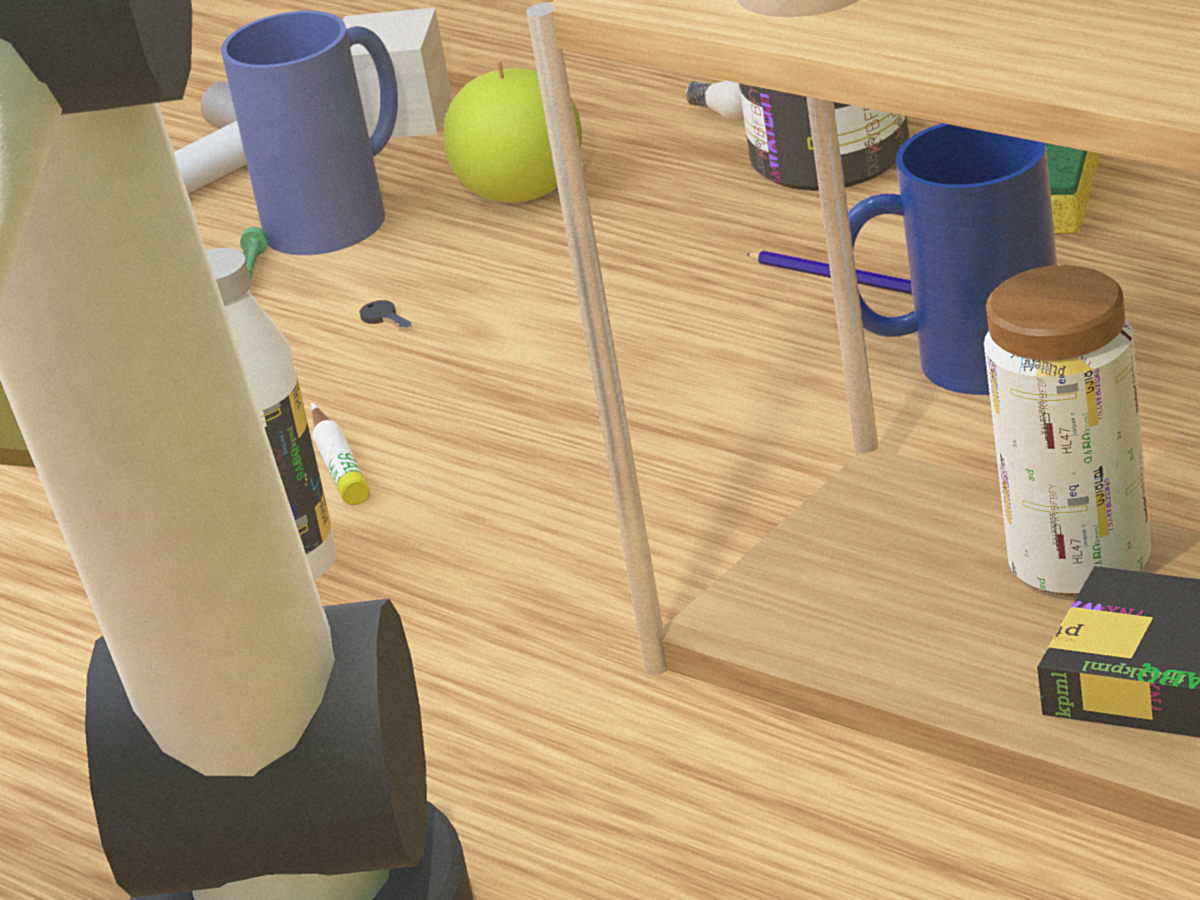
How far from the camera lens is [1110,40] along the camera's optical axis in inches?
50.58

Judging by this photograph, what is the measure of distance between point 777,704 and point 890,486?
0.150 m

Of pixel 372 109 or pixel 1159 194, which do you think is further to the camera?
pixel 372 109

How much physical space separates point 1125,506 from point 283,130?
589 mm

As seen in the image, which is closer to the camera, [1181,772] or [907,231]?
[1181,772]

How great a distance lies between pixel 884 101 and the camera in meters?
1.297

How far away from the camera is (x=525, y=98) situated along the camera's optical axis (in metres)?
1.905

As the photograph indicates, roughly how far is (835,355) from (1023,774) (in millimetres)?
367

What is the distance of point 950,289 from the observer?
1.674 meters

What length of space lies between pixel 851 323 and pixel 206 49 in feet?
2.312

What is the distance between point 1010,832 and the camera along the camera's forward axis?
55.69 inches

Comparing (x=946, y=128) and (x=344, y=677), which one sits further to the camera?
(x=946, y=128)

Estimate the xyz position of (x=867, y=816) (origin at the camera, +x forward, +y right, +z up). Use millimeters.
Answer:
(1437, 109, -149)

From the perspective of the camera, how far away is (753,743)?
149.1 centimetres

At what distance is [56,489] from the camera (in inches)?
47.95

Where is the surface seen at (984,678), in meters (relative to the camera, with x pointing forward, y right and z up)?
(1.478, 0.161, -0.096)

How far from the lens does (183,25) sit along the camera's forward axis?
1106 mm
